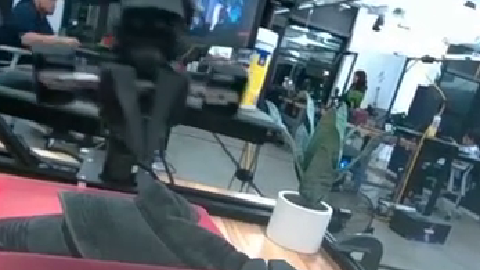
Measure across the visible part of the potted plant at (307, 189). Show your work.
True span ≈ 19.9 cm
Opposite edges: (307, 129), (307, 252)
Span in the image = 252 − 129 = 123 px
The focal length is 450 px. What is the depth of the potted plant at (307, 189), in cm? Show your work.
Distance from the camera = focal length × true span ÷ span in the image = 450 × 19.9 ÷ 123 = 72.8 cm
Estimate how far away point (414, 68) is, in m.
4.47
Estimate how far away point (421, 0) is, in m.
4.41
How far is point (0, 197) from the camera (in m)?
0.48
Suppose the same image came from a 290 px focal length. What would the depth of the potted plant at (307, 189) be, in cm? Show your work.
Distance from the camera = focal length × true span ÷ span in the image = 290 × 19.9 ÷ 123 = 46.9 cm
